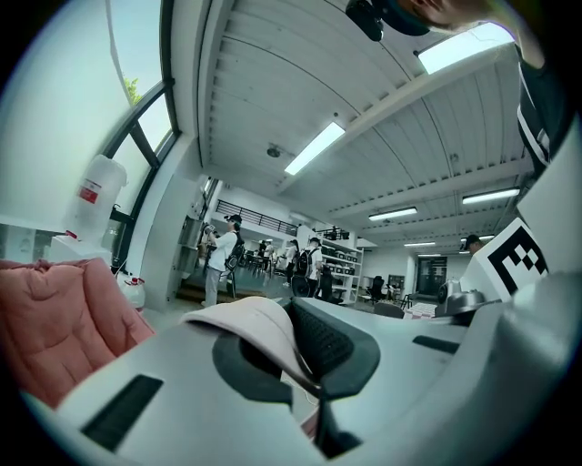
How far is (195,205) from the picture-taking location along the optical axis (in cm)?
189.7

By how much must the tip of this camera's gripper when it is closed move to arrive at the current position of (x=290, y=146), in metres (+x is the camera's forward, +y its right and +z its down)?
(2.009, 0.014, -1.490)

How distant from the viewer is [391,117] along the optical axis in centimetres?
119.4

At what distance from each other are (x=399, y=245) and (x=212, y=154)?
6.561 metres

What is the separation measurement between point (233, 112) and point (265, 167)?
1.330 meters

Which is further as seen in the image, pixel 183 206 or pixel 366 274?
pixel 366 274

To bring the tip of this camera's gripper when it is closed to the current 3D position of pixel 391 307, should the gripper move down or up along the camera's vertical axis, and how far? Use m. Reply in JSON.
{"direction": "down", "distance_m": 0.782}

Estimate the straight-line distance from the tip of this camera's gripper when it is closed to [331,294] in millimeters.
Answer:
3127

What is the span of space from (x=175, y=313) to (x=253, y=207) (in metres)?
3.502

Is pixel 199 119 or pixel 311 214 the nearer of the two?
pixel 199 119

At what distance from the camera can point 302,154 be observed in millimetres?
1802

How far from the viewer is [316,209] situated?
4.173 metres

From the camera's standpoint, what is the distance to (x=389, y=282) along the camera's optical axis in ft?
14.747

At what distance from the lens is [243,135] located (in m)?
2.015

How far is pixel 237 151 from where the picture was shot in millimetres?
2438

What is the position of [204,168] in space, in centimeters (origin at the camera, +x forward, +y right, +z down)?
(282.4, -202.1, -148.1)

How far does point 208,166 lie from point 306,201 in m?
2.800

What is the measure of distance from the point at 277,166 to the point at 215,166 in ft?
5.238

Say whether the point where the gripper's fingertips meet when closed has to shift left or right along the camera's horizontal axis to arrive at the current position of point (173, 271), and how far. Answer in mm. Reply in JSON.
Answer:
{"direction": "left", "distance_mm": 1634}

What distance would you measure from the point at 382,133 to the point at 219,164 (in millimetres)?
3299

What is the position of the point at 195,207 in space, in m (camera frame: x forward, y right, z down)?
(1.913, -1.460, -0.376)

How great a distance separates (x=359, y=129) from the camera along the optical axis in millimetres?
1364

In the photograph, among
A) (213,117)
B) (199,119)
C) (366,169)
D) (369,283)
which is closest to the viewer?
(199,119)

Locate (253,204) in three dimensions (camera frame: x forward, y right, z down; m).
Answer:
(4.315, -1.155, -0.859)

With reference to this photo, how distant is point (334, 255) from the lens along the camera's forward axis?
3.948m

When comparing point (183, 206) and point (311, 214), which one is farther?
point (311, 214)

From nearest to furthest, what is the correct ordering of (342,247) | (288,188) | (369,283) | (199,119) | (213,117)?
(199,119)
(213,117)
(288,188)
(342,247)
(369,283)
